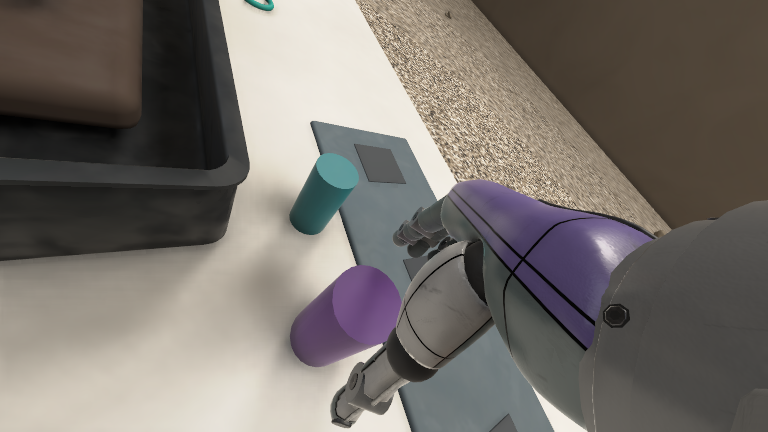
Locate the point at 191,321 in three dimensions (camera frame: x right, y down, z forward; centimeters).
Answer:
(-15.2, 8.3, 21.5)

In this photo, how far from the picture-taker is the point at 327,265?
0.997ft

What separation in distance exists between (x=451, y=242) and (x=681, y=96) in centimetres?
235.6

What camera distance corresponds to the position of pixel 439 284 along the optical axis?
0.088 m

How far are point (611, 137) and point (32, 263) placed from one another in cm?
255.7

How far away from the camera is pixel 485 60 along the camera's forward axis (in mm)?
1446

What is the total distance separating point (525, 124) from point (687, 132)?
1.285 meters

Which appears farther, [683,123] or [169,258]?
[683,123]

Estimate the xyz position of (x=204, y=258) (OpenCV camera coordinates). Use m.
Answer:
(-0.161, 0.038, 0.243)

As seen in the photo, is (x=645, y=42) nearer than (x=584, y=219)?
No

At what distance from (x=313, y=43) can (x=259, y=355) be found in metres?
0.575

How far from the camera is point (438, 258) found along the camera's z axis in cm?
9.4

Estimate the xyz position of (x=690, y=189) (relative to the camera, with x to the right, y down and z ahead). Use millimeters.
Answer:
(1812, -157, 1609)

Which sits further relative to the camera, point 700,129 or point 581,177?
point 700,129

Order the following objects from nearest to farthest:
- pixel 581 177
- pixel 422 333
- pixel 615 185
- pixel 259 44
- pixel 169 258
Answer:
pixel 422 333 → pixel 169 258 → pixel 259 44 → pixel 581 177 → pixel 615 185

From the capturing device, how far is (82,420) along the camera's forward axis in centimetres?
16.3

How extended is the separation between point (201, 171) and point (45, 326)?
0.140m

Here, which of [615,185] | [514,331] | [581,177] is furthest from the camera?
[615,185]

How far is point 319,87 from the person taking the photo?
0.483 meters

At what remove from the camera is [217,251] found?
0.252m

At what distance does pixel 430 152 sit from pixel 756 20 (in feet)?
7.231

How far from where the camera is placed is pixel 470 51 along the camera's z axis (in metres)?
1.367

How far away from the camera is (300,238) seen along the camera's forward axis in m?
0.304
